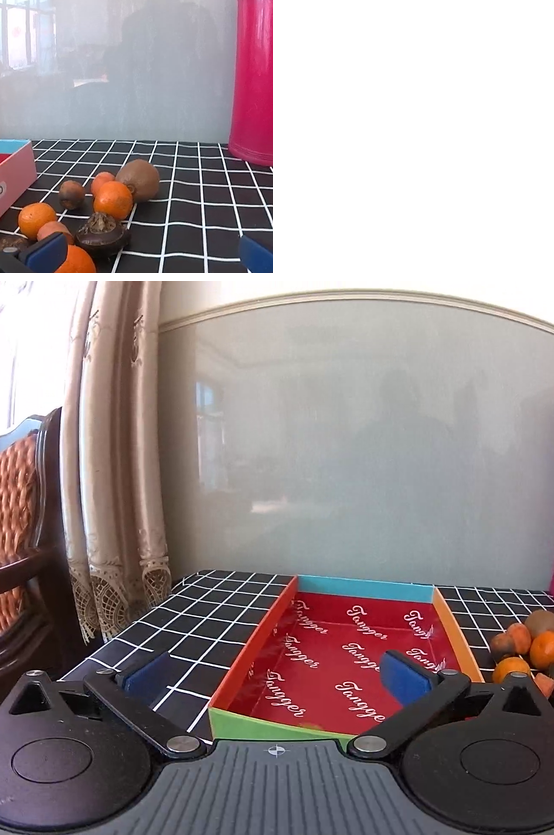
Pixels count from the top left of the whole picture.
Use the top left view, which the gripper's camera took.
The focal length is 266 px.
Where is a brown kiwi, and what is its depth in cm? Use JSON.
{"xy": [138, 179], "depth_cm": 28.6}
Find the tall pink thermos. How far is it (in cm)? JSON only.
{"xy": [270, 66], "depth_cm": 35.0}
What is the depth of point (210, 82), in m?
0.48
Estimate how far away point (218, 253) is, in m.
0.23
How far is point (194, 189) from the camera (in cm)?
33.9
